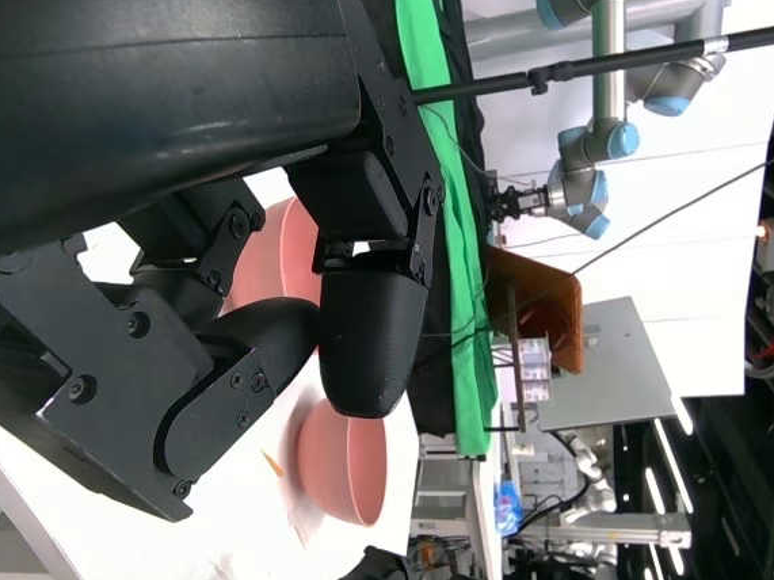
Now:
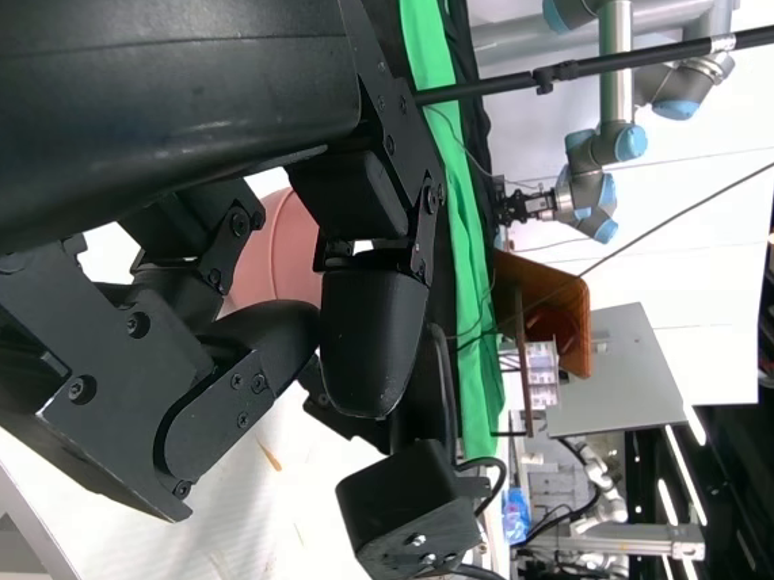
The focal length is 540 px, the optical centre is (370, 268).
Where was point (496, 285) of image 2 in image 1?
[489, 281]
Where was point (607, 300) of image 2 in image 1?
[598, 294]
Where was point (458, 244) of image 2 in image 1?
[453, 242]
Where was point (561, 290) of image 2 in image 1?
[554, 287]
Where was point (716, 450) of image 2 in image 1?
[702, 439]
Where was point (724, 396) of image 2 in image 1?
[711, 388]
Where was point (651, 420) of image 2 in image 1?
[640, 414]
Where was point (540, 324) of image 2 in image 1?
[532, 321]
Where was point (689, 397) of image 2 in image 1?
[677, 389]
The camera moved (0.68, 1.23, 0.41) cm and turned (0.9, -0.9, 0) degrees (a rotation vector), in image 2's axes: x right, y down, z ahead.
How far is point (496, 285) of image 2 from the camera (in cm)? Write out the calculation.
Match in image 1: (489, 281)
Lens distortion: small
Corrected for the turn = (489, 281) rotated by (-0.9, 0.9, 0) degrees = (498, 290)
Parallax in y = 290 − 285 = 5 px, too small to triangulate
Depth by eye ≈ 131.9 cm
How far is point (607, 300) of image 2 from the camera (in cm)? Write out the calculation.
Match in image 1: (598, 294)
Lens distortion: small
Corrected for the turn = (598, 294) rotated by (-0.9, 0.9, 0) degrees = (608, 303)
Parallax in y = 303 − 300 = 3 px, too small to triangulate
Depth by eye ≈ 231.6 cm
